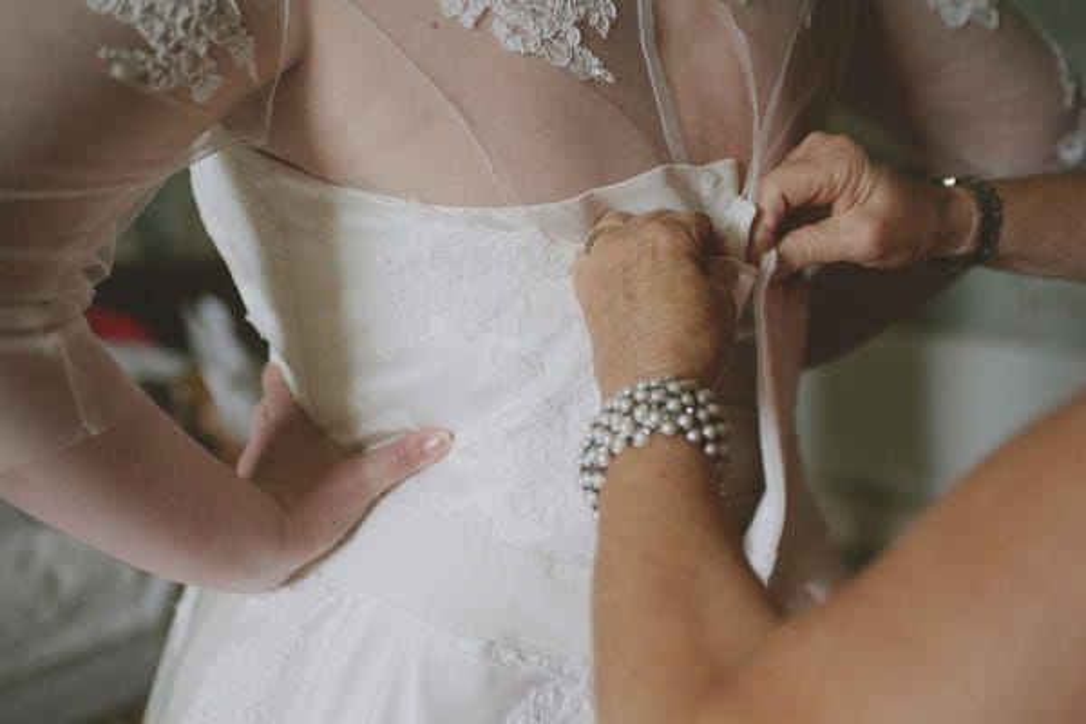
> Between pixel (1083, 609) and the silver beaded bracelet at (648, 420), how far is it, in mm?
231mm
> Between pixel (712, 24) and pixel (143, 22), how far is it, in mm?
297mm
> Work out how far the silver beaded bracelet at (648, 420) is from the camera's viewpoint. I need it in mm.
722mm
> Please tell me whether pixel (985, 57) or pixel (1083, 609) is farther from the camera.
pixel (985, 57)
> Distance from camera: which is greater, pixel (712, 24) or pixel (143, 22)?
pixel (712, 24)
